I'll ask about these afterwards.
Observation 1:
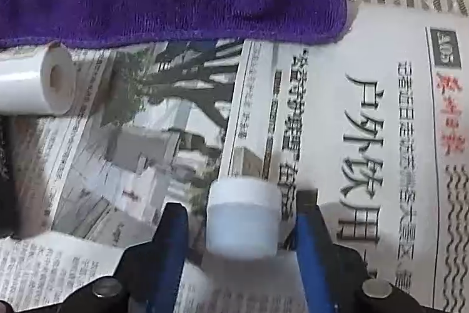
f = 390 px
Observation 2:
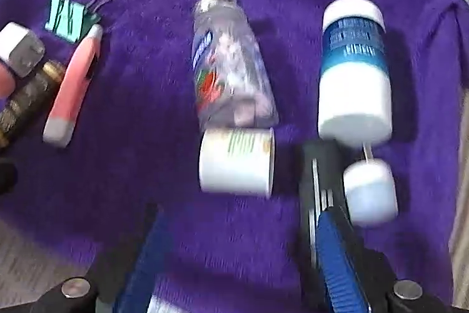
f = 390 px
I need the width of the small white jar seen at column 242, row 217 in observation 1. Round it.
2 centimeters
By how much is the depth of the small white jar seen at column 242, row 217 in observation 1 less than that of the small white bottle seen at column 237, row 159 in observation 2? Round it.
6 centimeters
